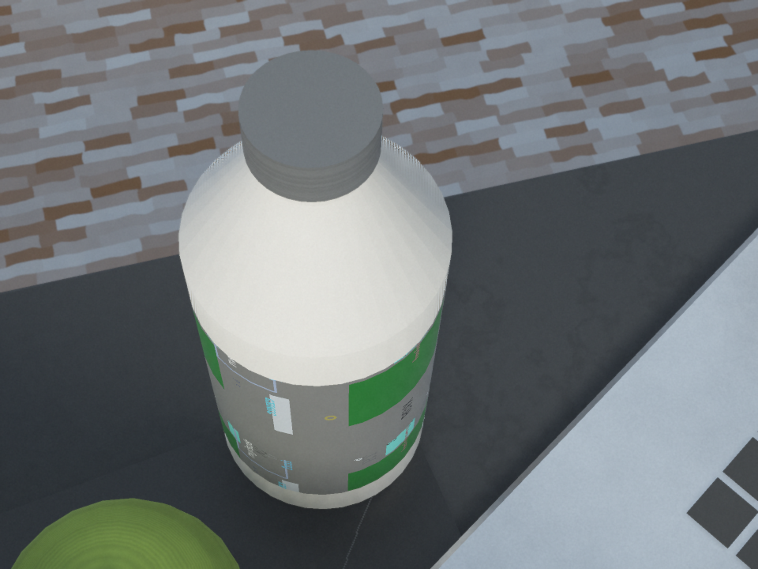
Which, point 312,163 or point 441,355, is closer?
point 312,163

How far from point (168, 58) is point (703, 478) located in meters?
0.999

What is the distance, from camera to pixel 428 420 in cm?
39.1

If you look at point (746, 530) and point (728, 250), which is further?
point (728, 250)

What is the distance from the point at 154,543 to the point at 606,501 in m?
0.143

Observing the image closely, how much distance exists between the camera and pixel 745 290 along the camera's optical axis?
0.403 metres

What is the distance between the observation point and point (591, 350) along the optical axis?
0.405 meters

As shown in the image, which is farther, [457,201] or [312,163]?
[457,201]

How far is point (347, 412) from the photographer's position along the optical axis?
30.4 centimetres

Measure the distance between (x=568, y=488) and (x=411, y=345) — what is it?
0.346 ft

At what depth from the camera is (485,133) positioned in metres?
1.227

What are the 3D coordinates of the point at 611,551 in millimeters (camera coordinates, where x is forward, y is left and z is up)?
(359, -71, -82)

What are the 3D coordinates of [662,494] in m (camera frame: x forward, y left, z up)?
(0.368, -0.089, -0.066)

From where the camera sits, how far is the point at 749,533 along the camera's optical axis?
1.189 ft

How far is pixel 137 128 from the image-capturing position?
121.8 cm

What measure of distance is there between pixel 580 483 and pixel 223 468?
0.376 feet

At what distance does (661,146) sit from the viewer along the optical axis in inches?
48.23
